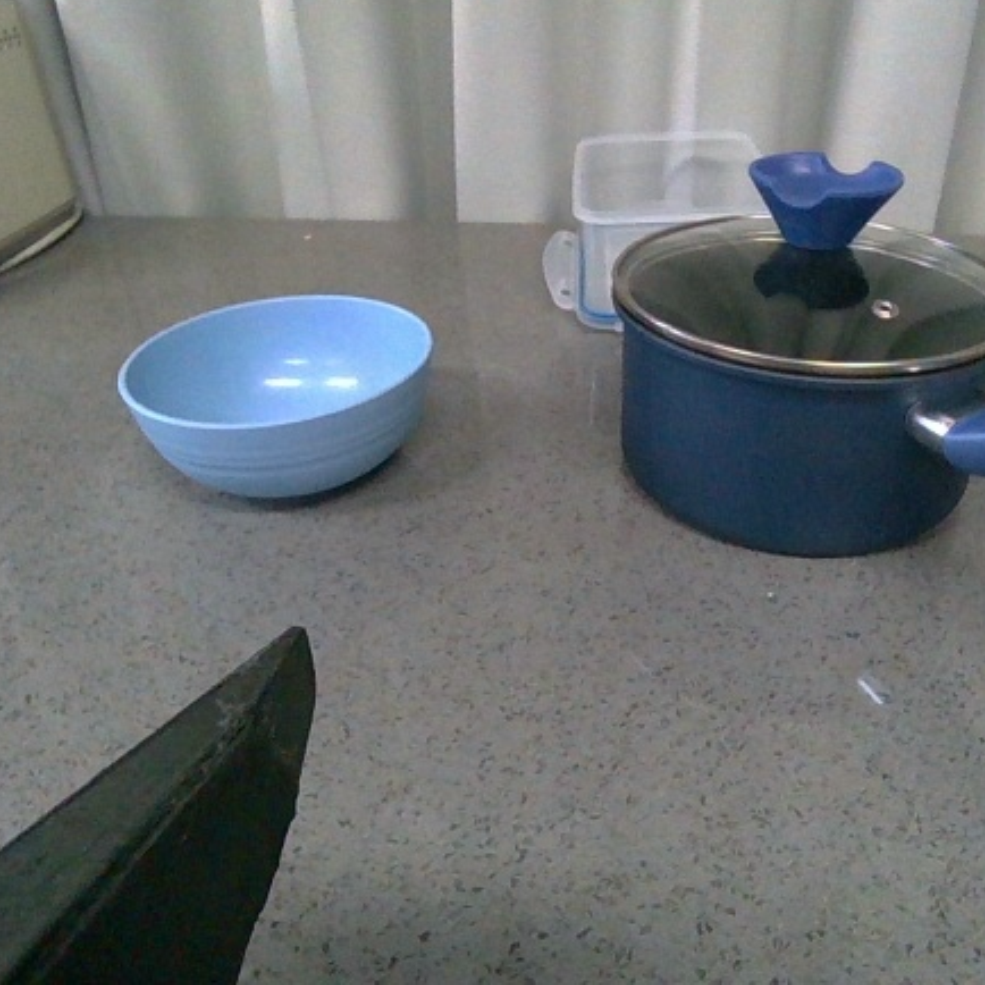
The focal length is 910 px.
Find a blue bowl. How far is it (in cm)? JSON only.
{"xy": [280, 396], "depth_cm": 45.5}
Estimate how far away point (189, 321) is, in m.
0.425
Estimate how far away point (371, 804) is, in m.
0.266
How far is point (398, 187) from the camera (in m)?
0.750
